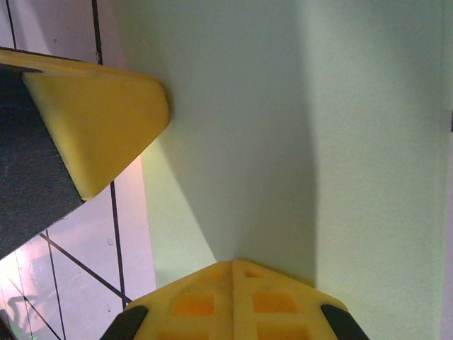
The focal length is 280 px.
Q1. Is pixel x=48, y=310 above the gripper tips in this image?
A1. no

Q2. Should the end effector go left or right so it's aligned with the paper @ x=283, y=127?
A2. right

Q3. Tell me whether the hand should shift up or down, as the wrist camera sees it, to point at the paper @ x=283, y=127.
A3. up

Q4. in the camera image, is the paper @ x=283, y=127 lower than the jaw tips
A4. no

